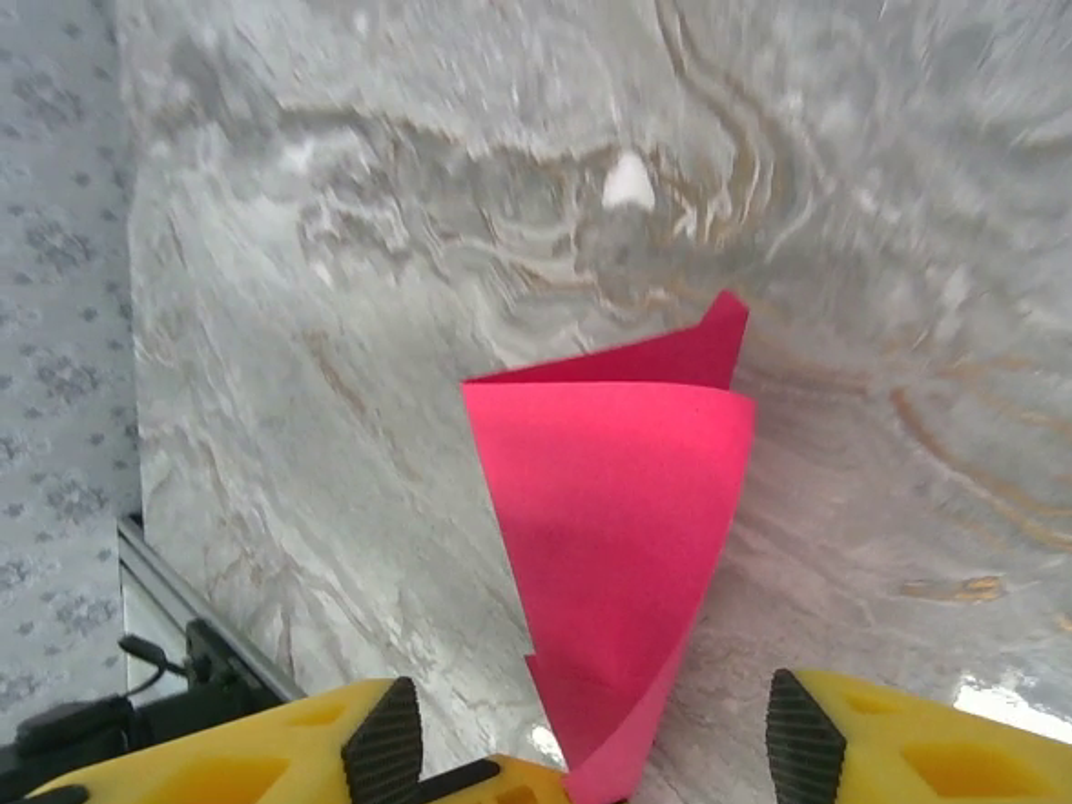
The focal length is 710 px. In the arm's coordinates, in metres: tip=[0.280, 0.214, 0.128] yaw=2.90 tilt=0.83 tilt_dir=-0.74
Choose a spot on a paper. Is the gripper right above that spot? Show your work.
Paper: at (613, 451)
Going straight down, the gripper lands at: (911, 547)
Error right in the image ≈ -0.052 m
Error up in the image ≈ 0.026 m
Image right, in the arm's axes = (cos(yaw), sin(yaw)) = (cos(2.90), sin(2.90)) = (-0.971, 0.239)
Image up, in the arm's axes = (-sin(yaw), cos(yaw)) = (-0.239, -0.971)
Move = error right × image right + error up × image up = -0.052 × (-0.971, 0.239) + 0.026 × (-0.239, -0.971) = (0.044, -0.038) m
Target = tip + move = (0.280, 0.214) + (0.044, -0.038) = (0.324, 0.176) m
Distance to move = √(0.044² + (-0.038)²) = 0.058 m
Lined up (within 0.02 m)? 0.058 ≥ 0.02, so no
